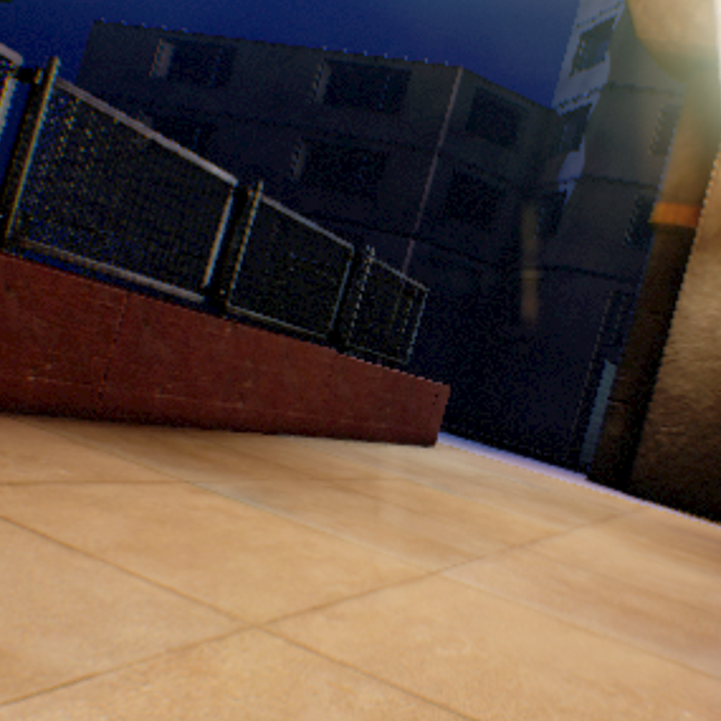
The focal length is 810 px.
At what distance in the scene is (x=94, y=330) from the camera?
229 inches

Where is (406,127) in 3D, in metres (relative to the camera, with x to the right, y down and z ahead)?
(1.76, -8.04, 28.29)

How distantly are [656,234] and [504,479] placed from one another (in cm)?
613

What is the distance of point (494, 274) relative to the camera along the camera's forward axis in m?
28.6

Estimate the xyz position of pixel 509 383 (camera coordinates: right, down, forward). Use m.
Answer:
(5.13, 0.78, 26.66)

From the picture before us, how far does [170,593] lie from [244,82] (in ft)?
103

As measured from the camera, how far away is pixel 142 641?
7.46ft

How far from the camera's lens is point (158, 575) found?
2.87 meters

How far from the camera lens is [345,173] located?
30079mm

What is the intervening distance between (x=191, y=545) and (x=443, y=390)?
8.38 m

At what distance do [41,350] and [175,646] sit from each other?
3625 mm

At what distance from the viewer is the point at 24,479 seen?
12.3ft

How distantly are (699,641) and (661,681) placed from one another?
0.98m

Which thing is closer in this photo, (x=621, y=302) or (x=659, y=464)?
(x=659, y=464)

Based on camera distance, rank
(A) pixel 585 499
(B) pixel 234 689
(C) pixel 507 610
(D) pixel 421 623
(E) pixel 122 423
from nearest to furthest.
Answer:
(B) pixel 234 689, (D) pixel 421 623, (C) pixel 507 610, (E) pixel 122 423, (A) pixel 585 499

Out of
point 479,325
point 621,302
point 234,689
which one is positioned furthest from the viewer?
point 479,325

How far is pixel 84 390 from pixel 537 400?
2047 centimetres

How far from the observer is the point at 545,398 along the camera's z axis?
24771mm

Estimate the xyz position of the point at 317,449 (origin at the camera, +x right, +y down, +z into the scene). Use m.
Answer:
(-0.35, 0.85, 7.76)

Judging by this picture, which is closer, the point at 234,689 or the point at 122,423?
the point at 234,689

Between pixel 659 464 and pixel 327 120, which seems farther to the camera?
pixel 327 120

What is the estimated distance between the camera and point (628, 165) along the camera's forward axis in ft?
80.5

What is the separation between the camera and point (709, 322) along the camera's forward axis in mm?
12352
